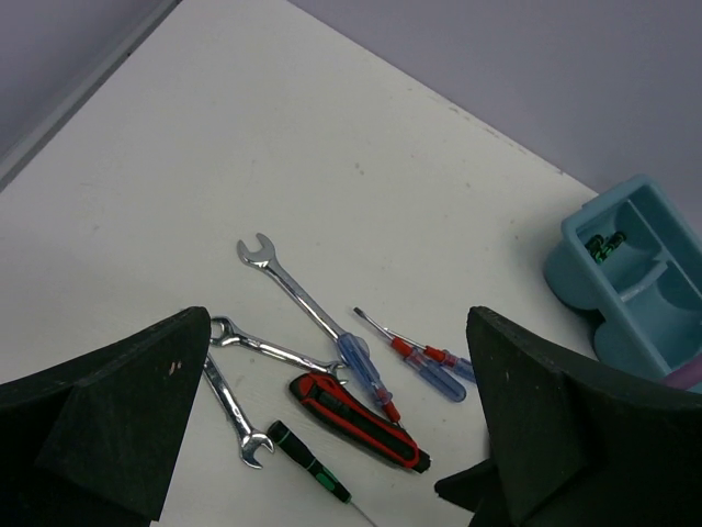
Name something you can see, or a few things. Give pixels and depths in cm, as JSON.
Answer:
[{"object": "silver wrenches", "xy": [287, 288], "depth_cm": 44.9}]

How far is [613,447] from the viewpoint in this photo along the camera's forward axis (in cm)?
6.6

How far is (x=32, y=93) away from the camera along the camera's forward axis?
412mm

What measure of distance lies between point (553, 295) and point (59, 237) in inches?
23.89

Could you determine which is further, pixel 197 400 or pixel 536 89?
pixel 536 89

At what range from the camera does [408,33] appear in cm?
64.2

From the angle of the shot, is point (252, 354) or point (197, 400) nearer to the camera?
point (197, 400)

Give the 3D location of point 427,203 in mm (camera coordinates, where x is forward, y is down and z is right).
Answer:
(590, -90, 100)

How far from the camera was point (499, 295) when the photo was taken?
576mm

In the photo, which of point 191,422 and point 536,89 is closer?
point 191,422

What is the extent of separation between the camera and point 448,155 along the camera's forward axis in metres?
0.652

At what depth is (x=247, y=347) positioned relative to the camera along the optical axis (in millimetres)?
408

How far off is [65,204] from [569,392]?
445 millimetres

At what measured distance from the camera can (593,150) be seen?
28.39 inches

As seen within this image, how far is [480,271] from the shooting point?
579 millimetres

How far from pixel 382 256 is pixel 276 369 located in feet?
0.621

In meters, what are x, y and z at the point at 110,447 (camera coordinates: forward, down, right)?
(0.089, 0.038, -0.052)

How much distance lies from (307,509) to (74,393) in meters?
0.349
